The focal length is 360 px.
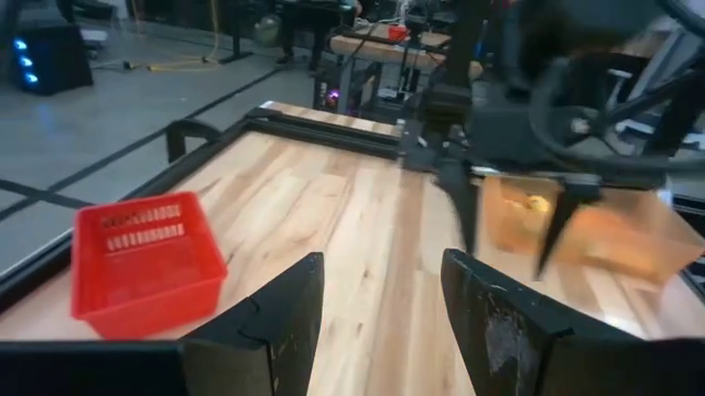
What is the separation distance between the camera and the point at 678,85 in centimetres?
52.8

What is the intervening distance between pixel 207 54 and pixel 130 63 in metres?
0.909

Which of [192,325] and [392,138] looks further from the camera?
[392,138]

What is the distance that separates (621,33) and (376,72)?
2.714m

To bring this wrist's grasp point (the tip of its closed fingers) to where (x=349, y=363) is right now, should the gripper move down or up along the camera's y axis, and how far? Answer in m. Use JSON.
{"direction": "down", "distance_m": 0.128}

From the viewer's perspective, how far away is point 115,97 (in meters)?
3.016

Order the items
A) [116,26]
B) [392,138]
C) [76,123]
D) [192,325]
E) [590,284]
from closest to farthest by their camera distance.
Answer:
1. [192,325]
2. [590,284]
3. [392,138]
4. [76,123]
5. [116,26]

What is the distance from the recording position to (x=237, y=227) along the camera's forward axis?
1.515 ft

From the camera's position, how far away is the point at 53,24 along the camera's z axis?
279.7 cm

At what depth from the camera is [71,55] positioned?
294.7 centimetres

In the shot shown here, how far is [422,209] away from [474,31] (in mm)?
287

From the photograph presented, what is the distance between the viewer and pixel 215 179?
1.800 feet

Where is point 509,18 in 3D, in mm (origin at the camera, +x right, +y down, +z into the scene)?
(107, -127, 244)

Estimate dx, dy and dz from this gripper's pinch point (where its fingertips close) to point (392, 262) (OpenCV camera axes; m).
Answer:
(0.037, 0.057, 0.335)

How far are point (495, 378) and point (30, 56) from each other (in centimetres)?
380.6

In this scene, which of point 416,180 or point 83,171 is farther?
point 83,171

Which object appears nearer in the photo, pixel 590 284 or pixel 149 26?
pixel 590 284

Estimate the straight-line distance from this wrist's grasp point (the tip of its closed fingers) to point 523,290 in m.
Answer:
0.042

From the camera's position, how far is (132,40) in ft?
14.622

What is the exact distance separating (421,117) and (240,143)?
339 millimetres

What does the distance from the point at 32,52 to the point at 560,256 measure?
373.2cm

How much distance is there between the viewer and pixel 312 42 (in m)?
3.935

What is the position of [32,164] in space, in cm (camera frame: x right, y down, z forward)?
(-185.8, -21.3, 203.0)

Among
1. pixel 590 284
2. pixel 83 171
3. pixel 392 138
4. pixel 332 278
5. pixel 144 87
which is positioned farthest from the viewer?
pixel 144 87

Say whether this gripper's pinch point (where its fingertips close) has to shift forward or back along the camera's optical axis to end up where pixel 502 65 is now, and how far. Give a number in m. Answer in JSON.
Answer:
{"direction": "forward", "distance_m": 0.149}

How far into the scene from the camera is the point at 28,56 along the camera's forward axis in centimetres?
269.5

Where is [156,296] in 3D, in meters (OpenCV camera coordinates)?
(-0.161, 0.077, 0.288)
